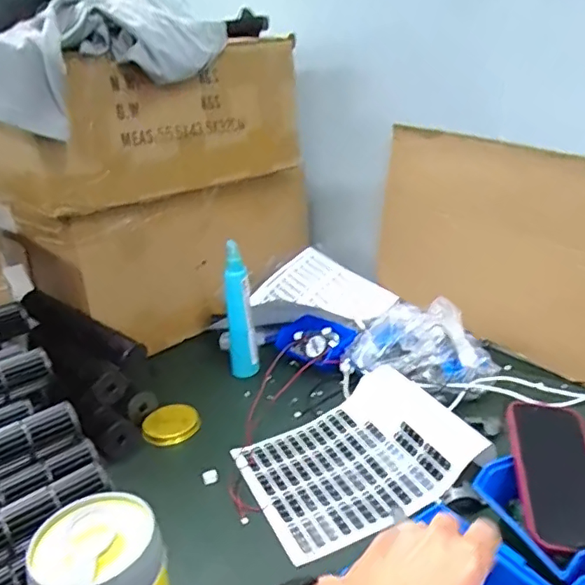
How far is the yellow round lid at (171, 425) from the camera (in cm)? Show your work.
Edge pixels: (141, 424), (201, 424)
Actual size ≈ 7.9 cm
Size in pixels = 201 − 141 = 60 px
Focal length ≈ 540 px
Distance = focal length × actual size ÷ size in pixels = 540 × 7.9 ÷ 60 = 71.1 cm
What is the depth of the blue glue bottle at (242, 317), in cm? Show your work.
Edge pixels: (232, 240), (246, 378)
Actual size ≈ 20.5 cm
Size in pixels = √((246 − 232)² + (378 − 240)²) = 139 px
Distance = focal length × actual size ÷ size in pixels = 540 × 20.5 ÷ 139 = 79.6 cm
